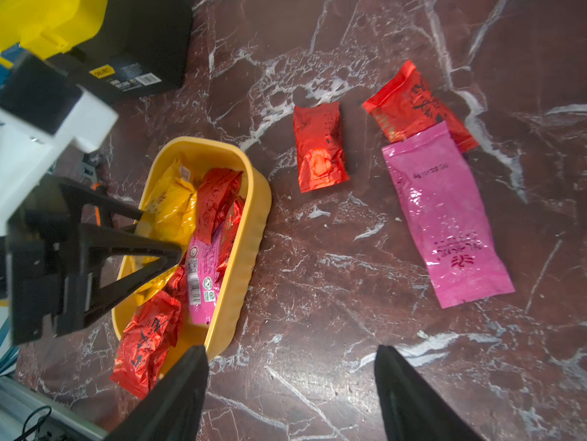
the spot at (x=278, y=79) distance to camera:
33.5cm
camera range to the spot at (x=211, y=153):
30.6cm
the spot at (x=106, y=424) depth:
38.0cm
extra depth of the spot at (x=313, y=319) over the spot at (x=108, y=306):
9.5cm
direct distance the spot at (x=106, y=424)–the spot at (x=211, y=153):
42.1cm
the spot at (x=411, y=79) depth value:
23.1cm
camera-to-spot at (x=103, y=37) distance:
29.7cm
straight-line distance the spot at (x=103, y=37) to the spot at (x=313, y=319):
40.3cm
